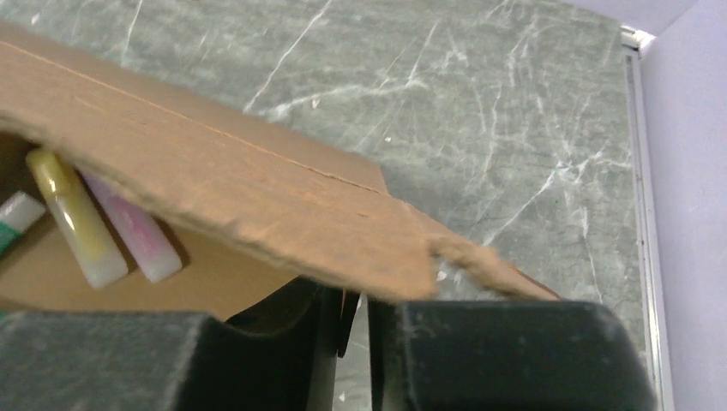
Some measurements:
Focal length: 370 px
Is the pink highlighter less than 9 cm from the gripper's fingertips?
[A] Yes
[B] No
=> [B] No
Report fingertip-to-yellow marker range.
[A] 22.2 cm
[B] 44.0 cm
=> [A] 22.2 cm
